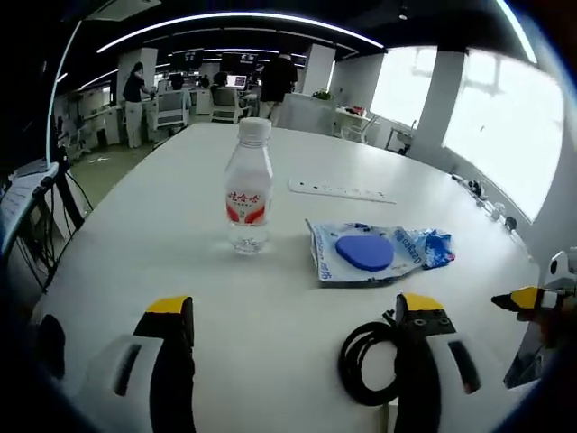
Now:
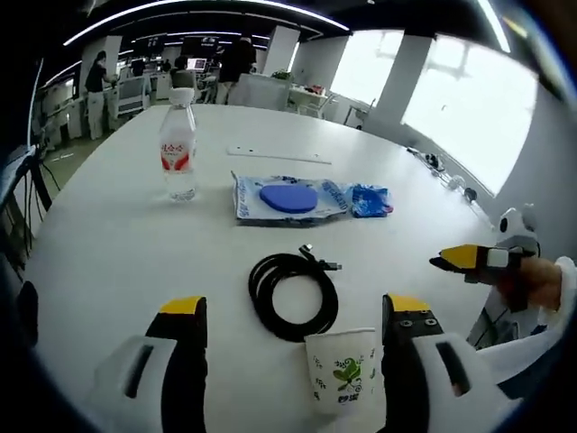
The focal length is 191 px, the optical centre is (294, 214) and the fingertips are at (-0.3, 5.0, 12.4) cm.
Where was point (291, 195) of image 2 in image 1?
[368, 248]
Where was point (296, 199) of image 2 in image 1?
[373, 254]
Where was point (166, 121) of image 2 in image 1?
[234, 158]
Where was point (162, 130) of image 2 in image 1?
[229, 168]
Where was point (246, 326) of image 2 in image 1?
[331, 398]
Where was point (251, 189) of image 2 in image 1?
[327, 242]
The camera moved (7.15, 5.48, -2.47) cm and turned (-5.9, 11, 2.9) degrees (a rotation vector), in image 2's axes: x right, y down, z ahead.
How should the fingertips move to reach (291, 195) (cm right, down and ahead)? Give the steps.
In image 1: (368, 248)
Lens distortion: too large to triangulate
Depth by eye ≈ 34.0 cm
Right of the camera = (x − centre x) × depth / focal length = (291 − 294) × 34.0 / 191 = -0.5 cm
Down from the camera = (y − centre y) × depth / focal length = (195 − 214) × 34.0 / 191 = -3.4 cm
Offset = (right, down, depth) − fingertips = (-0.5, -3.4, 34.0) − (-0.3, 5.0, 12.4) = (-0.2, -8.4, 21.6) cm
Would the fingertips close on that exact spot? no
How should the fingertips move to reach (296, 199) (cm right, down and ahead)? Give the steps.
In image 1: (373, 254)
Lens distortion: too large to triangulate
Depth by eye ≈ 33.4 cm
Right of the camera = (x − centre x) × depth / focal length = (296 − 294) × 33.4 / 191 = 0.3 cm
Down from the camera = (y − centre y) × depth / focal length = (199 − 214) × 33.4 / 191 = -2.6 cm
Offset = (right, down, depth) − fingertips = (0.3, -2.6, 33.4) − (-0.3, 5.0, 12.4) = (0.6, -7.6, 21.0) cm
Would the fingertips close on that exact spot? no
